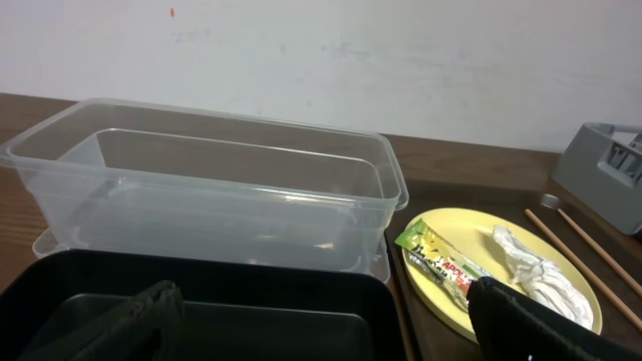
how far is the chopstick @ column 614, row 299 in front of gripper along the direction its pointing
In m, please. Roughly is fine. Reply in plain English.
Around 0.17 meters to go.
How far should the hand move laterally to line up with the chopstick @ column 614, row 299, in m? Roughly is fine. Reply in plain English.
My estimate is 0.30 meters right.
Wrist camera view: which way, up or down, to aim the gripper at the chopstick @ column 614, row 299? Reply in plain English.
Nudge it down.
